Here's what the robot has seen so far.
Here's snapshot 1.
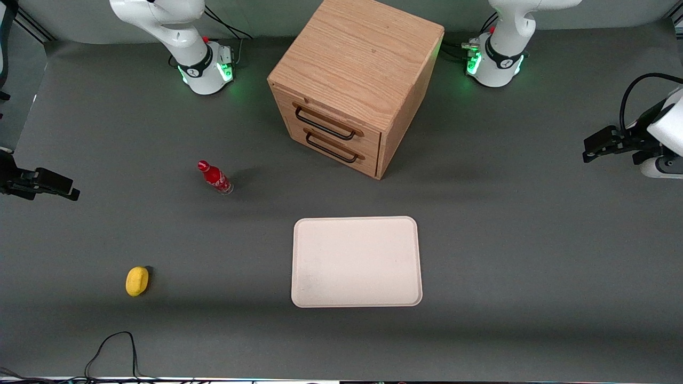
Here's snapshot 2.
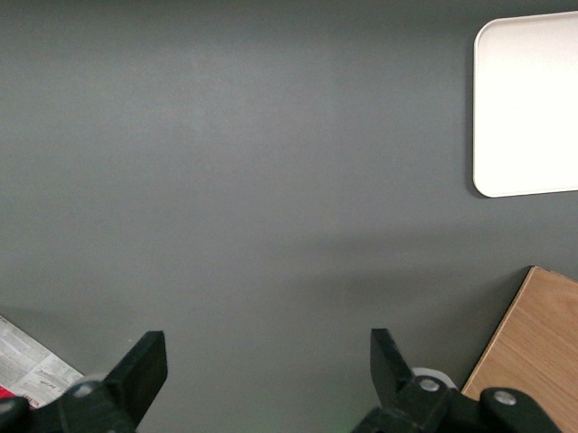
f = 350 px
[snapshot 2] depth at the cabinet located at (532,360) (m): 0.520
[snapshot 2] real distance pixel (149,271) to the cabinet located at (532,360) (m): 0.615
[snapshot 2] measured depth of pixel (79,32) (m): 0.515
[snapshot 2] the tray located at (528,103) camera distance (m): 0.539
